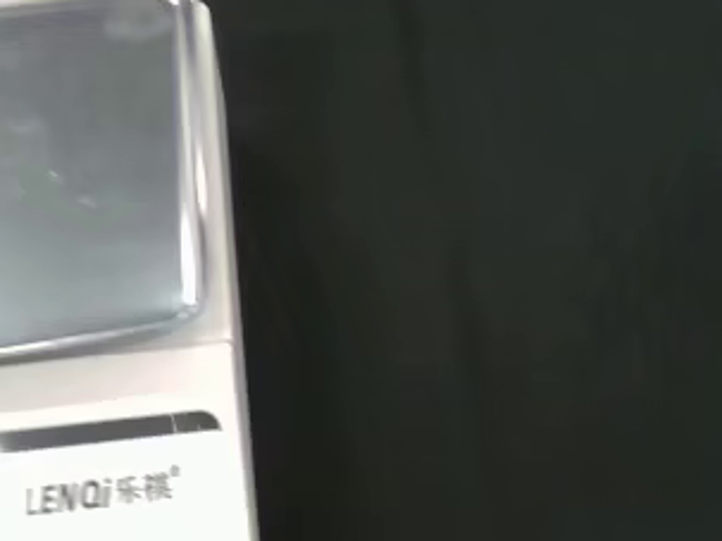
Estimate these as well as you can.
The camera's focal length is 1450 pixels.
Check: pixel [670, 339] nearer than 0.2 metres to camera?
No
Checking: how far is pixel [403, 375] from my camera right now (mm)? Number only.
482
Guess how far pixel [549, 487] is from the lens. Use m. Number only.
0.455
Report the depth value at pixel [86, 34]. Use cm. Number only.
48.8
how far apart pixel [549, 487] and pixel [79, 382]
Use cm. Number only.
14.9
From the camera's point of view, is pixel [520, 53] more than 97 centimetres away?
No
